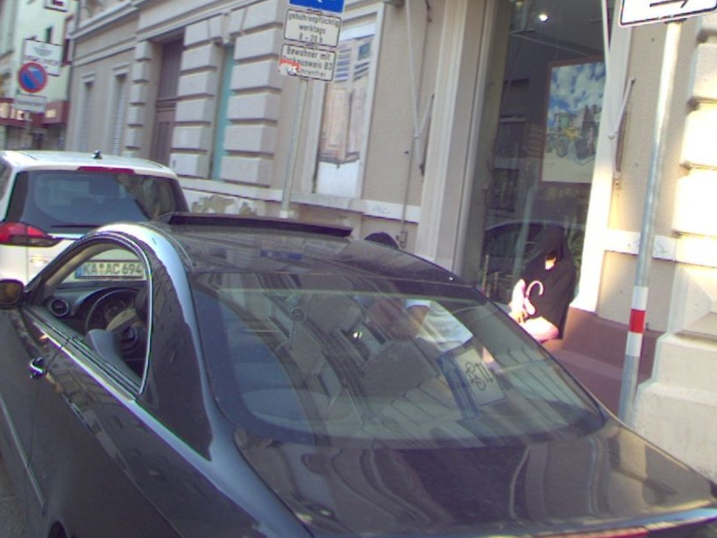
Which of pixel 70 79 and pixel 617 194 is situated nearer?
pixel 617 194

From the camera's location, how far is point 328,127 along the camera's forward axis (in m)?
10.0

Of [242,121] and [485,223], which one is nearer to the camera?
[485,223]

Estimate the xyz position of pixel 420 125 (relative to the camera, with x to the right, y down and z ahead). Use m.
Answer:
(0.58, -1.33, 8.19)

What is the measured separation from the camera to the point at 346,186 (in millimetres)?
9568

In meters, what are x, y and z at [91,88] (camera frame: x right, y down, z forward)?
(-6.59, -4.29, 20.54)

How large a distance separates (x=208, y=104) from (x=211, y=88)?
0.79 ft

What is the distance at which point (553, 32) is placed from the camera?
968 centimetres

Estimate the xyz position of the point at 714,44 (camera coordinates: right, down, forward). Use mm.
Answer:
(2248, -1372, 5451)

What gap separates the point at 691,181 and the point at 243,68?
24.5ft

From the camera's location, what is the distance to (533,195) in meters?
8.13

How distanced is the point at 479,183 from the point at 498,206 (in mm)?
279

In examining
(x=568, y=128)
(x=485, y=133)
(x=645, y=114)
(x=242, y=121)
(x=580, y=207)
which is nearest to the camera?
(x=645, y=114)

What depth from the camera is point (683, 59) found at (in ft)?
18.9

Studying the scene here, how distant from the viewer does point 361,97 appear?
9.40m

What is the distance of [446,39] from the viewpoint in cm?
798

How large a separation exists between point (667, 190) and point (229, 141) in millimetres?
7247

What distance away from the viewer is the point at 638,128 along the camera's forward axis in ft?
19.8

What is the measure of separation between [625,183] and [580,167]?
1.28 metres

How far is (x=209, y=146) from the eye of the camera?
13.0m

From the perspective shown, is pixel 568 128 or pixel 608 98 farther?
pixel 568 128

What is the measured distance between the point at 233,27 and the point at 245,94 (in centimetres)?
117

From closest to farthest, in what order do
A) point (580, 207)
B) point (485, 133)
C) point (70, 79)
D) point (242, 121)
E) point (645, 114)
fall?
point (645, 114) < point (485, 133) < point (580, 207) < point (242, 121) < point (70, 79)
